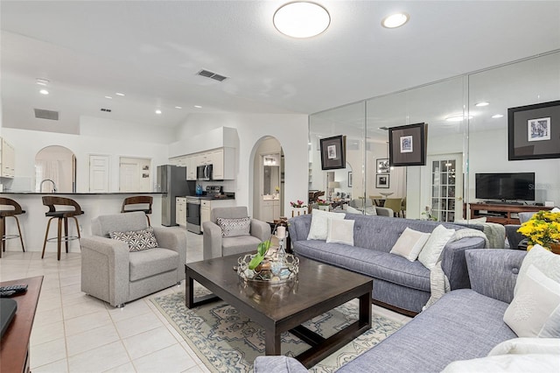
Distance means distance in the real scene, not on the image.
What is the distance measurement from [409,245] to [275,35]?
2519 mm

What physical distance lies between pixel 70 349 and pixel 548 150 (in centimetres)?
464

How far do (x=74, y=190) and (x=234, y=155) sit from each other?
5508mm

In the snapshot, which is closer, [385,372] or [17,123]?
[385,372]

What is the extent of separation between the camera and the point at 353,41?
8.18ft

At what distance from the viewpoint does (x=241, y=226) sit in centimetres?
409

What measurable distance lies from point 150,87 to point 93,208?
2337mm

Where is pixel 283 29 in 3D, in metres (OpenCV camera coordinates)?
(0.03, -1.25, 2.14)

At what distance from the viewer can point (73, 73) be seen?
4.32 m

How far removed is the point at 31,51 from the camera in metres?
3.59

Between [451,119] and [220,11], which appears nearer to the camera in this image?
[220,11]

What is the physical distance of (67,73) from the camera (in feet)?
14.3

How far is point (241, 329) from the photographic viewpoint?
230cm

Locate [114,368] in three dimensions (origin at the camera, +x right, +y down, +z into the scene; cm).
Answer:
(-112, 123, 183)

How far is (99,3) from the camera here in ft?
6.70

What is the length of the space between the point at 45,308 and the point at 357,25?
12.8 feet

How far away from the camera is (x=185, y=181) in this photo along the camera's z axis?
8031mm

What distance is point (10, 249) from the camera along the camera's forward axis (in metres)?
4.64

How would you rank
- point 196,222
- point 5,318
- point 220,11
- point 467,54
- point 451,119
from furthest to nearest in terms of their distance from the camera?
point 196,222
point 451,119
point 467,54
point 220,11
point 5,318

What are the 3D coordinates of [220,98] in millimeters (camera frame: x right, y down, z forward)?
(-1134, -1664, 5102)

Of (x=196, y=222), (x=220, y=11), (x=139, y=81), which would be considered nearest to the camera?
(x=220, y=11)

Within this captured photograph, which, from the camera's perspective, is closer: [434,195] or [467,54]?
[467,54]

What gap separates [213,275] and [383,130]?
10.2 ft
